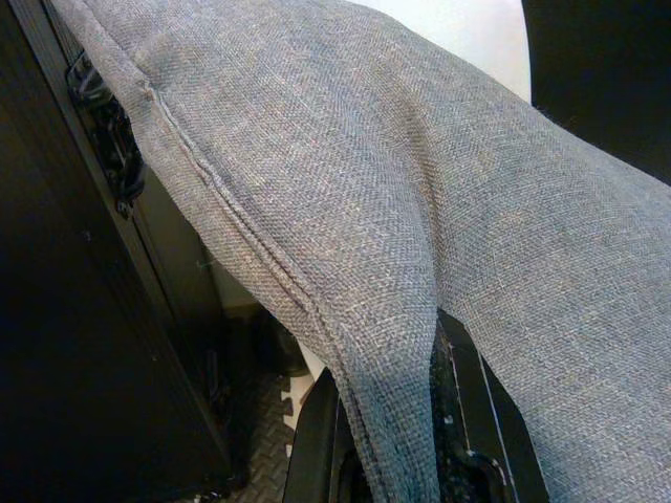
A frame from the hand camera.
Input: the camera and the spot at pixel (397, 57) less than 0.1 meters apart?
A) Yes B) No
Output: B) No
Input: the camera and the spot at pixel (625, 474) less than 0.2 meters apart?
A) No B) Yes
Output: B) Yes
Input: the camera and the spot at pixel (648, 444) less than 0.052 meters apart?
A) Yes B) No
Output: B) No
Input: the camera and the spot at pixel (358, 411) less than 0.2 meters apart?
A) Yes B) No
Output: A) Yes
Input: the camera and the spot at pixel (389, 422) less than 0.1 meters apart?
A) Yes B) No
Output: A) Yes
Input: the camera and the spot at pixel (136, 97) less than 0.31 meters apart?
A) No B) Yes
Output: B) Yes
